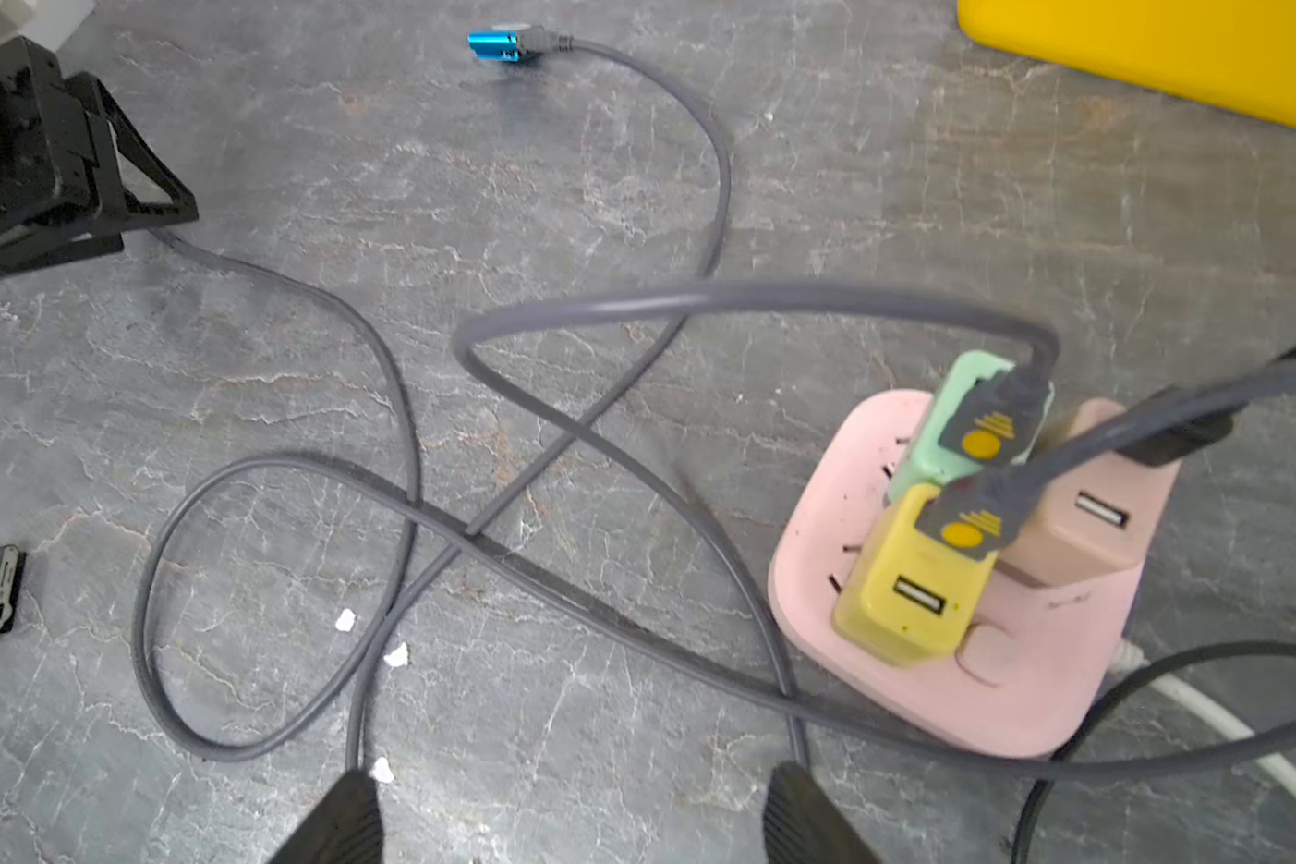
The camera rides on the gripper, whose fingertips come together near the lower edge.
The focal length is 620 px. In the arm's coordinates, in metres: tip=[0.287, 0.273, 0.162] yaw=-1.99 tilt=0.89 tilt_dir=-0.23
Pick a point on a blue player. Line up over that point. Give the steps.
Blue player: pixel (498, 44)
Going straight down, the gripper lands at: (651, 772)
Offset right in the image ~ -0.066 m
Offset up in the image ~ 0.340 m
Image right, in the arm's axes = (cos(yaw), sin(yaw)) = (cos(-1.99), sin(-1.99)) = (-0.407, -0.913)
Image up, in the arm's axes = (-sin(yaw), cos(yaw)) = (0.913, -0.407)
Move = offset right * image right + offset up * image up = -0.066 * (-0.407, -0.913) + 0.340 * (0.913, -0.407) = (0.337, -0.078) m
Goal = tip + move = (0.287, 0.273) + (0.337, -0.078) = (0.624, 0.195) m
Distance to move = sqrt(0.337**2 + (-0.078)**2) = 0.346 m
Lined up to begin with (within 0.02 m)? 0.346 >= 0.02, so no
